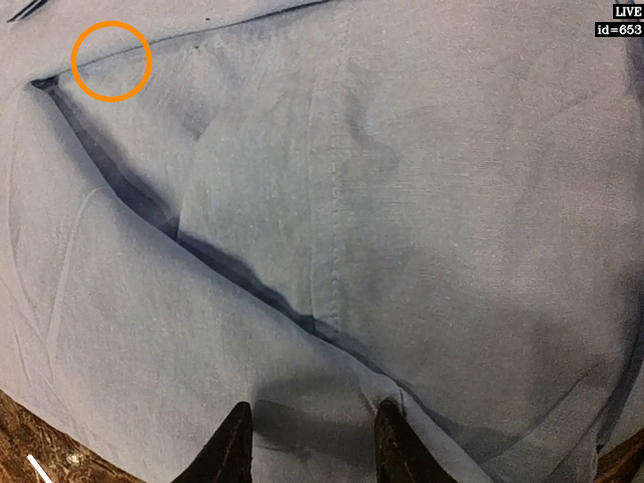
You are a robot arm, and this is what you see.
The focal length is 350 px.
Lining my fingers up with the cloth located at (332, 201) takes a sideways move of 0.004m right.
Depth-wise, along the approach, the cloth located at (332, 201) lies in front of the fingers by 0.018m.
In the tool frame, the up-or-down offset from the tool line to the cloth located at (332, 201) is 0.060m up.
